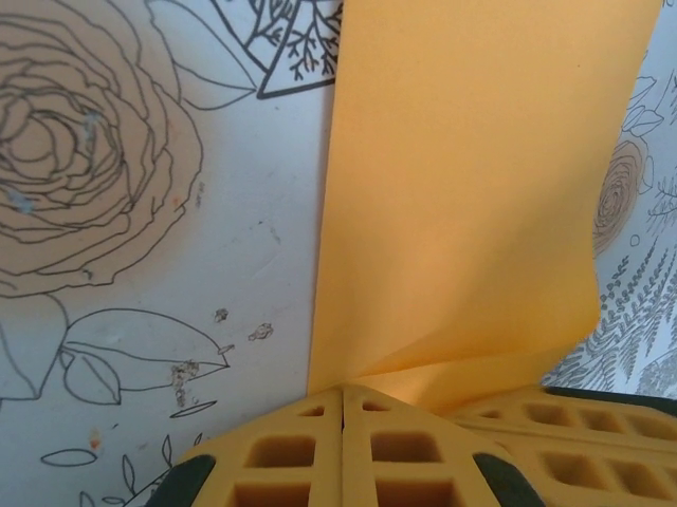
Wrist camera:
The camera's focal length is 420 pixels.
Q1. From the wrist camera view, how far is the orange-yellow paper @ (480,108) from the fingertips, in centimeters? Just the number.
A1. 7.1

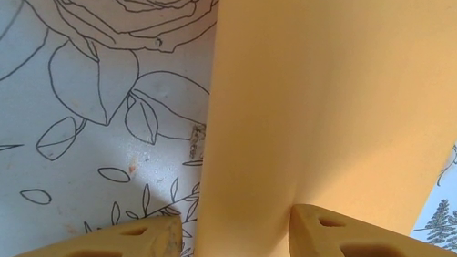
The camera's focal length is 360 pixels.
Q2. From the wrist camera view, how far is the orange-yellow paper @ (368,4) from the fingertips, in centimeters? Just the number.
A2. 6.4

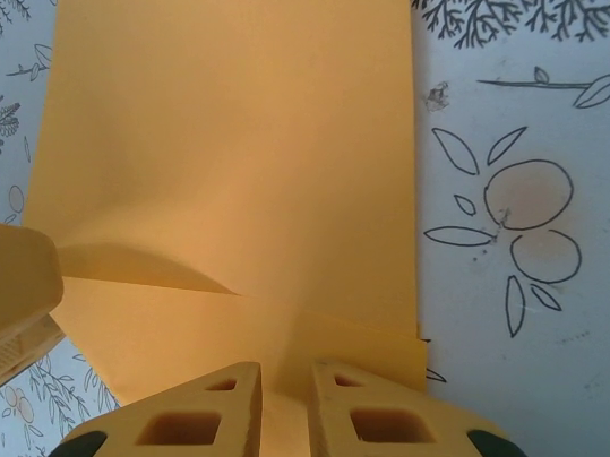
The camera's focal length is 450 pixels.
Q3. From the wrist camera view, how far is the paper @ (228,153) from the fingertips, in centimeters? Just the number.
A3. 5.1

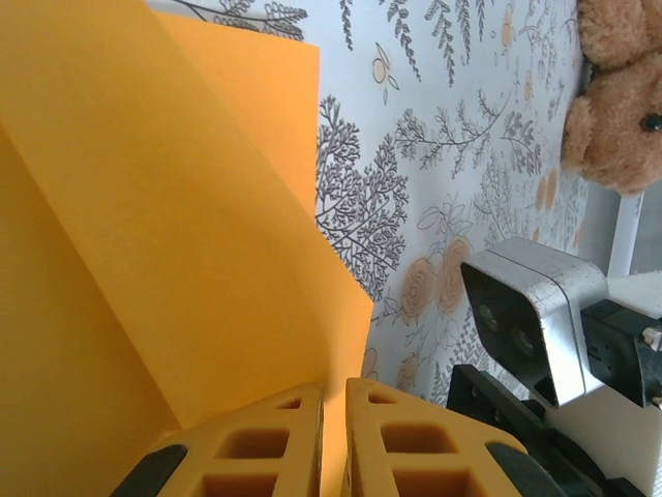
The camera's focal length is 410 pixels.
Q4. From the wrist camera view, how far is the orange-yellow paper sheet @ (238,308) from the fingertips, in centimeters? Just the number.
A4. 3.4

